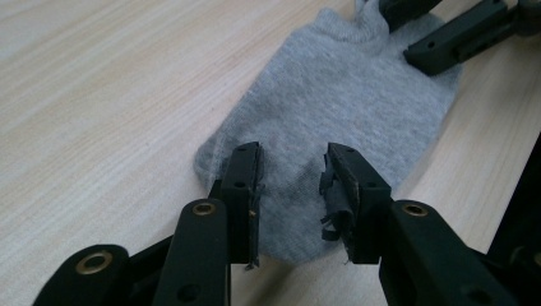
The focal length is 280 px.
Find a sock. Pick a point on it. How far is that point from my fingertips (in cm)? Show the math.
Where the fingertips would meet: pixel (294, 171), depth ≈ 11.4 cm
Sock: pixel (338, 92), depth ≈ 13.8 cm
Forward = object depth - fingertip depth = 13.8 - 11.4 = 2.4 cm
Right of the fingertips ≈ 2.4 cm
Down from the fingertips ≈ -3.8 cm
Total distance = √(forward² + right² + down²) = √(2.4² + 2.4² + (-3.8)²) = 5.1 cm
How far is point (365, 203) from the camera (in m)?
0.070
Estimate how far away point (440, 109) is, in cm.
14.4
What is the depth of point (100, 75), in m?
0.137
